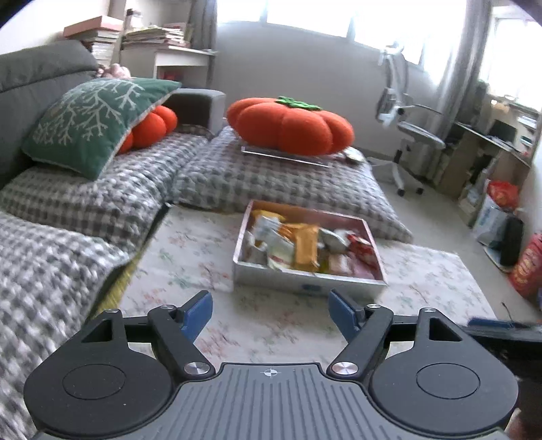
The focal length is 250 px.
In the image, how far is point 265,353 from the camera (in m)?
0.312

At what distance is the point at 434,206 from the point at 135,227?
81.03 inches

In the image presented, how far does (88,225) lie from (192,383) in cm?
46.7

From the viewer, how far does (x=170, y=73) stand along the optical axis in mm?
1674

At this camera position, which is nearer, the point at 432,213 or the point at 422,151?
the point at 432,213

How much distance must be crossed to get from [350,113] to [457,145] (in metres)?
1.093

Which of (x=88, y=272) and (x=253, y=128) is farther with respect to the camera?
(x=253, y=128)

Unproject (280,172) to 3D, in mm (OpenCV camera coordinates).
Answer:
(22, -148, 599)

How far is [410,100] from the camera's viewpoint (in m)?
1.371

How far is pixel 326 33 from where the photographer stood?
166.9 centimetres

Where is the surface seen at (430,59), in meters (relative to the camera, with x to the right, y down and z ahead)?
(1.542, -1.691, 1.645)

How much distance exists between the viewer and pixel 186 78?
6.204 ft

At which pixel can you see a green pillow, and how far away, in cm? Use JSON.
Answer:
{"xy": [91, 115], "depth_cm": 43.9}

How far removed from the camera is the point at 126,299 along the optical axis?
32.5cm

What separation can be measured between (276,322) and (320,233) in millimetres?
171

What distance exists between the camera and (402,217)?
4.791ft

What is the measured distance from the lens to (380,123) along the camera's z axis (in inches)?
64.49

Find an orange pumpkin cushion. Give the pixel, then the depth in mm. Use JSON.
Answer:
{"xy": [291, 127], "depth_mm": 580}

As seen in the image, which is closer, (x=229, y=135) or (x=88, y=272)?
(x=88, y=272)
